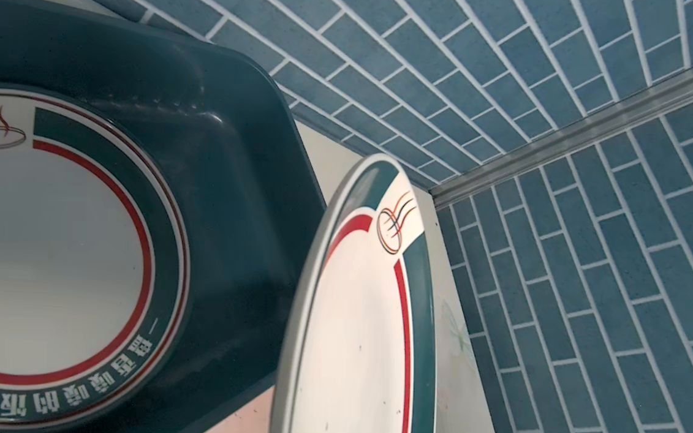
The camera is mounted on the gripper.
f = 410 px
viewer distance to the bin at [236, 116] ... 39.9 centimeters
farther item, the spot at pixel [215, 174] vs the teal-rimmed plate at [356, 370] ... the spot at pixel [215, 174]
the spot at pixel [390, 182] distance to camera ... 17.5 centimeters
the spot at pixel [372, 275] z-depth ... 18.1 centimeters
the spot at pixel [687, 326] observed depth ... 66.4 centimeters
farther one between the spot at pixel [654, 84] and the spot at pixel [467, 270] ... the spot at pixel [467, 270]
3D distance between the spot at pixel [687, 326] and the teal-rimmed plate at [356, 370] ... 67.6 centimeters
